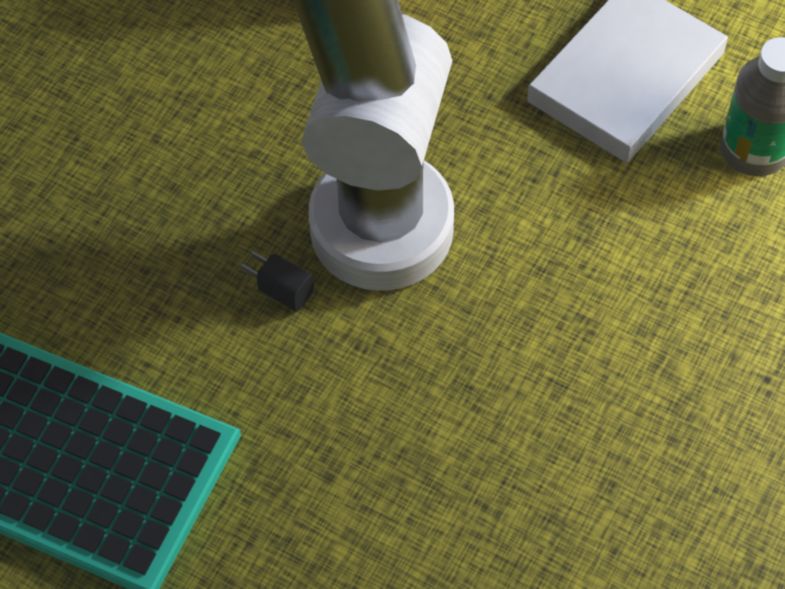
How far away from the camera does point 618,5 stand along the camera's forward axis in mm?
1352

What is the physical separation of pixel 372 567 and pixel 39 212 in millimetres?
378

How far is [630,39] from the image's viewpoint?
1336 mm

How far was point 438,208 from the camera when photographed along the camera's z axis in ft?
4.085

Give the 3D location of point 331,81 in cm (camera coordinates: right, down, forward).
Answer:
(-3.8, -13.4, 108.1)

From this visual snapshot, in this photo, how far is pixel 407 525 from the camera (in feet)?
3.809

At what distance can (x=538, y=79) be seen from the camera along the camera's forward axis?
131.8cm

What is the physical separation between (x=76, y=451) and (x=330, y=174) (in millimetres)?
257

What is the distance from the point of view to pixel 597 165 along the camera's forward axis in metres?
1.304

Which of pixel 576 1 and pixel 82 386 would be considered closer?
pixel 82 386

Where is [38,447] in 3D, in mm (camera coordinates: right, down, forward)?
(-241, 104, 1174)

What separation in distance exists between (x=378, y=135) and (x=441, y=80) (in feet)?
0.230

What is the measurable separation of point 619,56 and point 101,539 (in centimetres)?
53.8

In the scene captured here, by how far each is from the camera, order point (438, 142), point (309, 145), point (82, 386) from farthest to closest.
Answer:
point (438, 142) > point (82, 386) > point (309, 145)

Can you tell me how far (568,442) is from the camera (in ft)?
3.905

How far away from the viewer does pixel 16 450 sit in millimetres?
1173

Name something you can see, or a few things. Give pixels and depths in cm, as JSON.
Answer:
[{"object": "box", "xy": [626, 72], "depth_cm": 132.0}]

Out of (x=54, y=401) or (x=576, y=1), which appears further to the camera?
(x=576, y=1)
